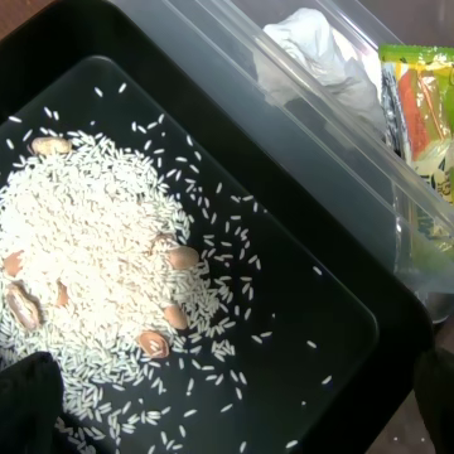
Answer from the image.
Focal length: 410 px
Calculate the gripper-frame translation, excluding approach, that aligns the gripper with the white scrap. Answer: 4.6 cm right, 5.7 cm up
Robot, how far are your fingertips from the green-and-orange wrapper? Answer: 21.7 cm
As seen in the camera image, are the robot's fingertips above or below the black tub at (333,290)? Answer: below
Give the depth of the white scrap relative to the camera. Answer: 23.2 cm
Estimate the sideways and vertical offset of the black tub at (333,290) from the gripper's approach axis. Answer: 6.0 cm right, 7.1 cm down
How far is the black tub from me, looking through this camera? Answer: 24.9 cm
